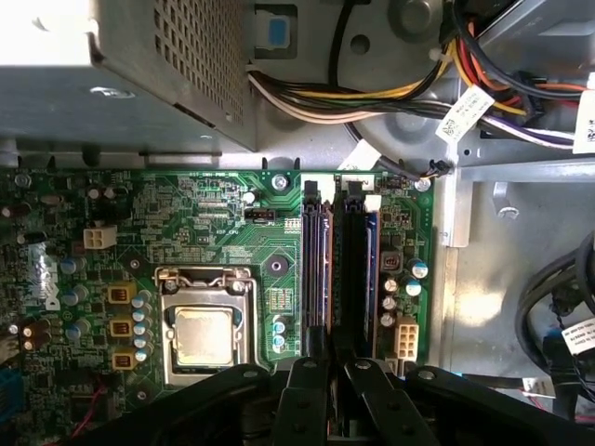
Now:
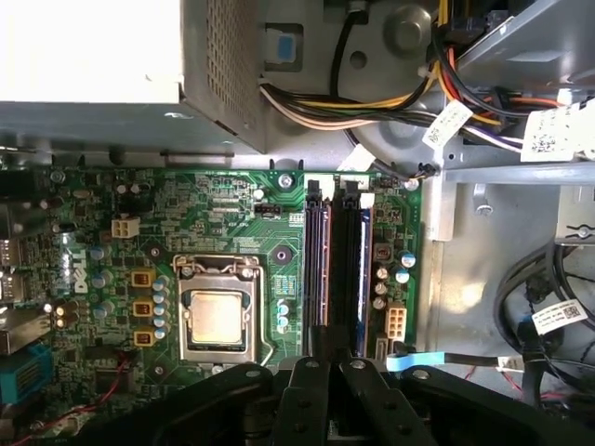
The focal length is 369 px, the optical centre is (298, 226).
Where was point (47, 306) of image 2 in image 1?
[13, 326]
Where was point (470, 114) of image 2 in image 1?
[492, 102]
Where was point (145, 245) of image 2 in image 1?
[123, 256]
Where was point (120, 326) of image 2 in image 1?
[97, 347]
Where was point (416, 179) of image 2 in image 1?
[427, 178]
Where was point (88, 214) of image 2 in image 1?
[59, 222]
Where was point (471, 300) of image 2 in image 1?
[490, 312]
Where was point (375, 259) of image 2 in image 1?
[382, 270]
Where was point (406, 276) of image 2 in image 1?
[418, 288]
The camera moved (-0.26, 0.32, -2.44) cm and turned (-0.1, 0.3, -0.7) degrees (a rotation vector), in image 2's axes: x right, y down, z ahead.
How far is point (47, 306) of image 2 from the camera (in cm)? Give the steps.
Match in image 1: (13, 326)
Lens distortion: small
Without the rotation = (13, 326) rotated by (0.1, -0.3, 0.7) degrees = (9, 322)
Shift in x = 9 - 47 = -38 px
Pixels from centre = 9 - 298 = -289 px
Depth = (focal length · move right - pixels from centre · move ahead) / shift = (369 · (-0.26) - (-289) · (-2.44)) / (-38) = (-95.94 - 705.16) / (-38) = -801.1 / (-38) = 21.1 cm
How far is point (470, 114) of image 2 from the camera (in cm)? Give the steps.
Match in image 1: (492, 102)
Lens distortion: small
Without the rotation = (492, 102) rotated by (0.1, -0.3, 0.7) degrees = (491, 104)
Shift in x = 491 - 470 = 21 px
Pixels from centre = 491 - 298 = 193 px
Depth = (focal length · move right - pixels from centre · move ahead) / shift = (369 · (-0.26) - 193 · (-2.44)) / 21 = (-95.94 - (-470.92)) / 21 = 374.98 / 21 = 17.9 cm
